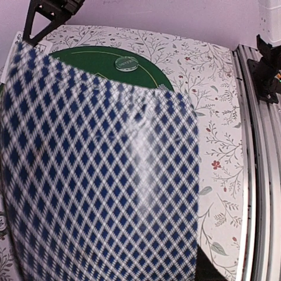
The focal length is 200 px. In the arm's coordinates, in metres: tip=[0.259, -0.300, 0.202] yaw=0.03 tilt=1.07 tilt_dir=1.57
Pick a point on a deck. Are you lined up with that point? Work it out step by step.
Deck: at (101, 175)
Spot straight below the gripper: (141, 238)
Error right in the picture ≈ -0.014 m
Error up in the picture ≈ 0.010 m
Picture right, in the arm's axes = (cos(yaw), sin(yaw)) = (cos(0.03), sin(0.03)) = (1.000, 0.030)
Picture up, in the arm's axes = (-sin(yaw), cos(yaw)) = (-0.030, 1.000)
Move = error right × picture right + error up × picture up = -0.014 × (1.000, 0.030) + 0.010 × (-0.030, 1.000) = (-0.014, 0.010) m
New position = tip + move = (0.259, -0.300) + (-0.014, 0.010) = (0.245, -0.290) m
Distance to move = √((-0.014)² + 0.010²) = 0.017 m
Lined up (within 0.02 m)? 0.017 < 0.02, so yes
